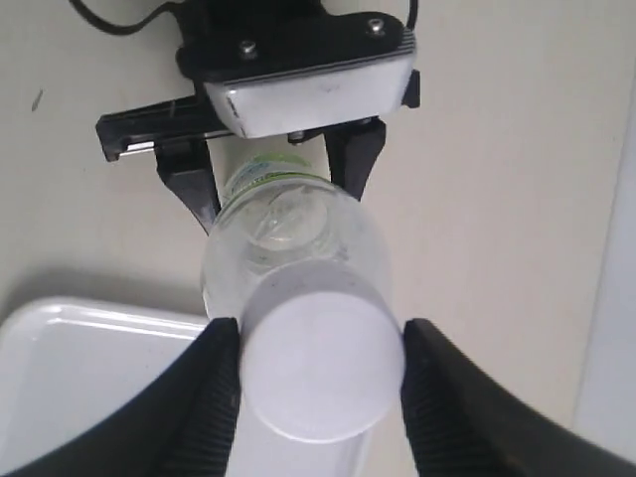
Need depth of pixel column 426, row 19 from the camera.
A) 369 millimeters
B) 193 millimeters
A)
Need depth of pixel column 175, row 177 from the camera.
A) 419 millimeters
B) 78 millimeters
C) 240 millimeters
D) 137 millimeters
C)
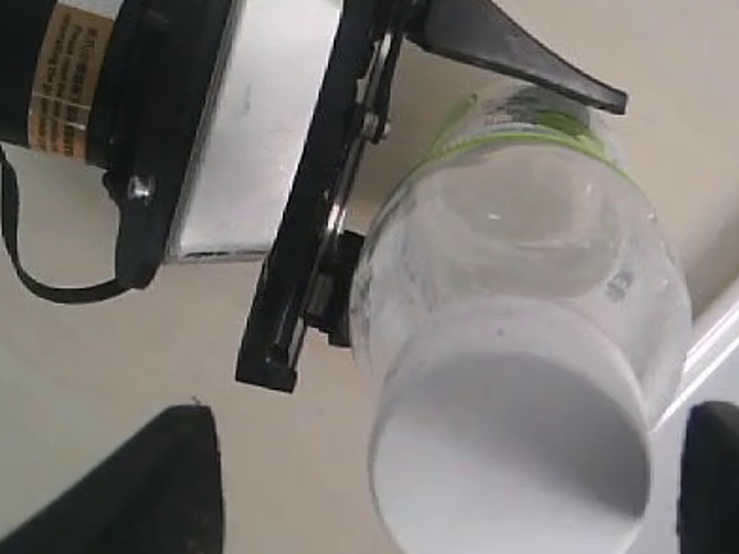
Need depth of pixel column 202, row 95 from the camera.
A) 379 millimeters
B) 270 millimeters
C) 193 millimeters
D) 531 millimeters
C)
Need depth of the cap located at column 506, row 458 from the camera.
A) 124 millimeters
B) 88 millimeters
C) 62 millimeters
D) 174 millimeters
A)
